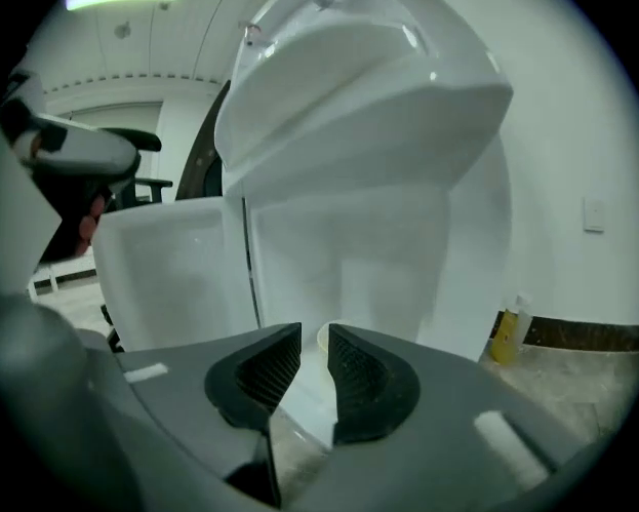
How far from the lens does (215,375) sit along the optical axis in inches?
1.61

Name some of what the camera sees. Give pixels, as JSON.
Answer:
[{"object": "cup", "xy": [325, 333]}]

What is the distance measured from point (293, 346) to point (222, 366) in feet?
0.16

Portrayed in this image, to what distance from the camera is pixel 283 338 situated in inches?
3.09

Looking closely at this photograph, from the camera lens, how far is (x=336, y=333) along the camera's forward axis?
9.3 cm

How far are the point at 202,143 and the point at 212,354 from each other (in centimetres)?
133.3

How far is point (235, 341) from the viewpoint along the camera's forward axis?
2.63 inches

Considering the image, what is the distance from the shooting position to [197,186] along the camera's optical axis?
0.80 metres

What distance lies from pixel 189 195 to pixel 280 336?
1.17 metres

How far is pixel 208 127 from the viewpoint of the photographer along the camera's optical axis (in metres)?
0.76

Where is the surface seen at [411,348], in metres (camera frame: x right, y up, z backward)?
(0.048, -0.049, -0.068)

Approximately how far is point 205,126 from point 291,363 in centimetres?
143.8

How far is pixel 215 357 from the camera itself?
0.05m

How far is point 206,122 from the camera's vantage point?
742mm

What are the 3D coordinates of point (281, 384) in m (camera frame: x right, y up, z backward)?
(-0.022, -0.075, -0.074)
